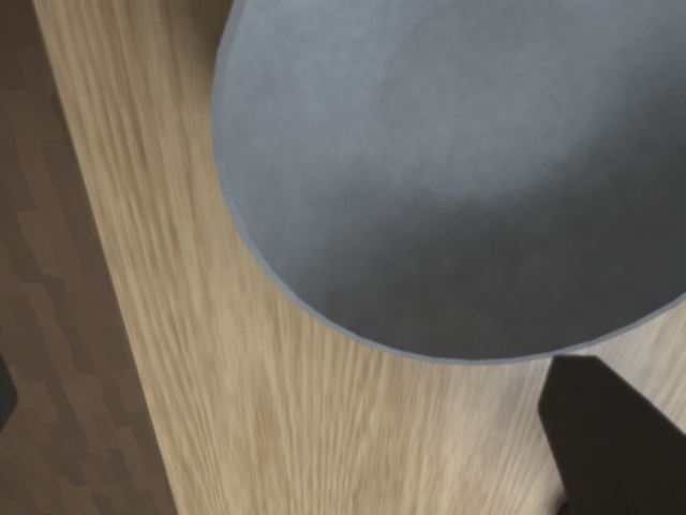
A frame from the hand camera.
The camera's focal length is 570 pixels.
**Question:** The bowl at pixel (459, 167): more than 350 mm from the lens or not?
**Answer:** Nope

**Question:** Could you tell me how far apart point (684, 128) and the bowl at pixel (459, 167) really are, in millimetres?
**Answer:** Approx. 74 mm

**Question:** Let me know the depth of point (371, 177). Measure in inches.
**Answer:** Approx. 8.4 in

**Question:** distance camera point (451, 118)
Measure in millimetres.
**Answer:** Approx. 200 mm

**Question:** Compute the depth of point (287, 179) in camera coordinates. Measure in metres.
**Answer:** Approx. 0.193 m

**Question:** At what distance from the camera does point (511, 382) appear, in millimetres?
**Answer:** Approx. 288 mm

